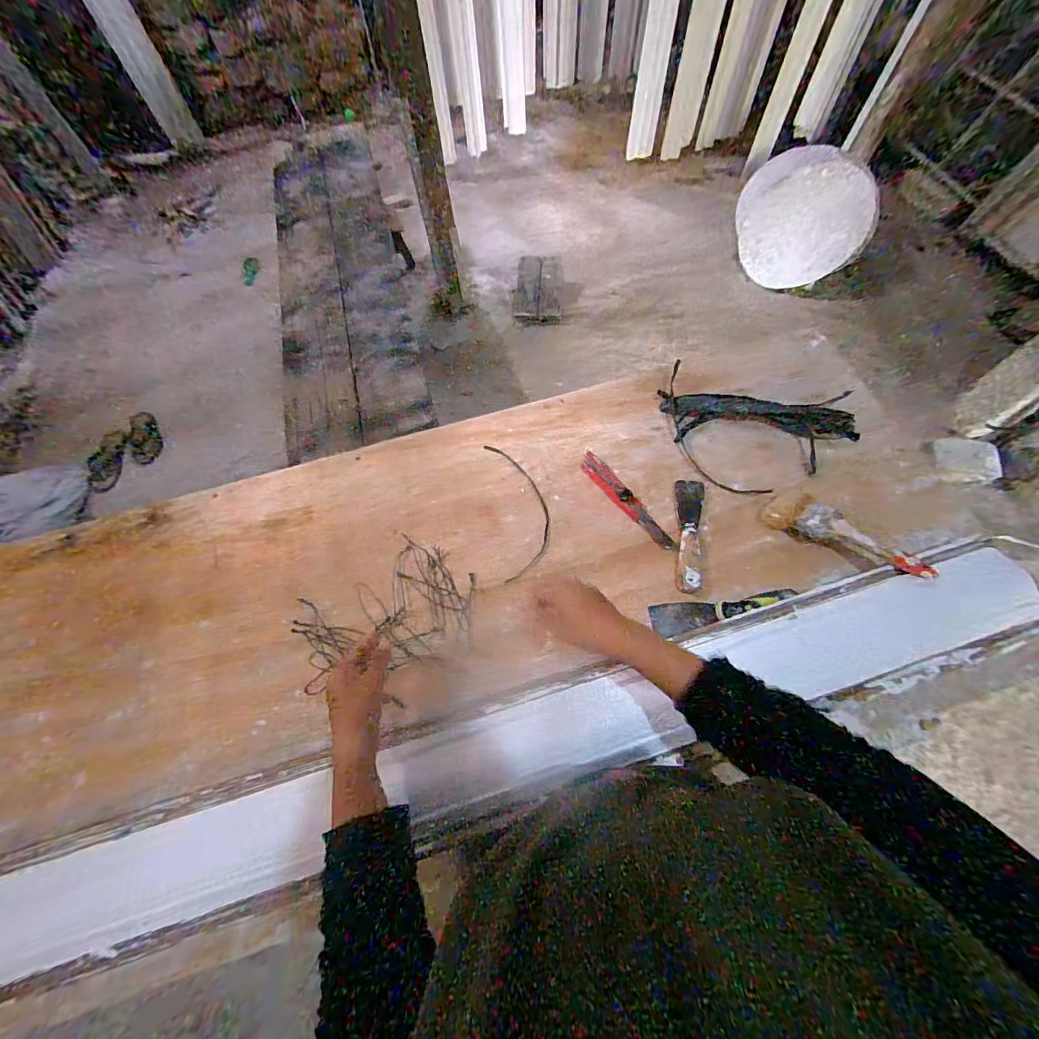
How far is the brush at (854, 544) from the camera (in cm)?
59.7
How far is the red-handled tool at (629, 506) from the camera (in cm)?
67.1
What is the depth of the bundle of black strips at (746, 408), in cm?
69.4
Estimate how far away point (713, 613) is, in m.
0.573
